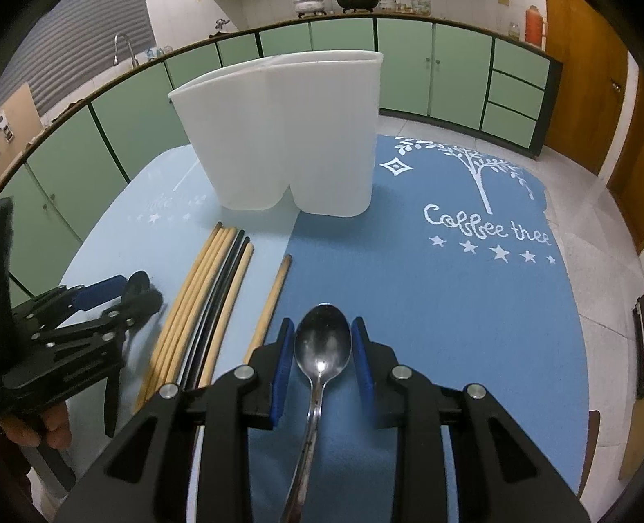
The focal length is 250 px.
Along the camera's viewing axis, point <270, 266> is 176 millimetres out.
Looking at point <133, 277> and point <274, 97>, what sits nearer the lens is point <274, 97>.
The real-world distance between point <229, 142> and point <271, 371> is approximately 153 millimetres.
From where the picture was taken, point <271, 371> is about 80 millimetres away.
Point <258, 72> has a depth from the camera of 110 millimetres.
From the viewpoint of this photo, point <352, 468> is 94 millimetres away.
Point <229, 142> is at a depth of 156 millimetres.
